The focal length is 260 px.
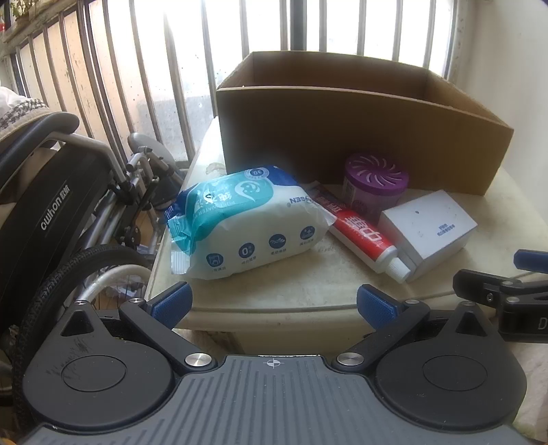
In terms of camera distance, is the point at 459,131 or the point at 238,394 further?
the point at 459,131

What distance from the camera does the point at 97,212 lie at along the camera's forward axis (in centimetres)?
39.6

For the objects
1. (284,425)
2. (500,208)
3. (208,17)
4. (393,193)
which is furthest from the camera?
(208,17)

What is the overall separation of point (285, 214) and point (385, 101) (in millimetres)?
138

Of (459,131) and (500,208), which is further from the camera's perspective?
(500,208)

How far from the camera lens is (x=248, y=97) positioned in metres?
0.20

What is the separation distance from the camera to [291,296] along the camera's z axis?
0.627ft

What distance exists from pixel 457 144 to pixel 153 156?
2.136ft

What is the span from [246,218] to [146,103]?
80.2 cm

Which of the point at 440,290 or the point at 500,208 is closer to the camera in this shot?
the point at 440,290

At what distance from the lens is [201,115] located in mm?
780

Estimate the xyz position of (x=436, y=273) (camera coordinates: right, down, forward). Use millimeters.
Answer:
(144, 42, 202)

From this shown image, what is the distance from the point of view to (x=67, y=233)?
11.78 inches

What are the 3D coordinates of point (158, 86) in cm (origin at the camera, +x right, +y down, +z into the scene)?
(-38.8, -45.7, 68.5)

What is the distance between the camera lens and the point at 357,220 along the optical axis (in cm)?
22.5

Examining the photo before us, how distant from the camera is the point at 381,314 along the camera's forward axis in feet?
0.35

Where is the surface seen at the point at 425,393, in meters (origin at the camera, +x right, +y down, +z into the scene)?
(0.034, 0.038, 0.043)

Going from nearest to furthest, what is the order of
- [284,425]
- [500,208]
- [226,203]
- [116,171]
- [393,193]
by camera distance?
[284,425]
[226,203]
[393,193]
[500,208]
[116,171]

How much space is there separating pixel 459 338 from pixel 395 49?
82.0 cm

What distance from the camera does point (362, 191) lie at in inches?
8.73

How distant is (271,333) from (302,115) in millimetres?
182

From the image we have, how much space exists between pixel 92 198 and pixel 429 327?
0.49m

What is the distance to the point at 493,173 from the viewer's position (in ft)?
0.79
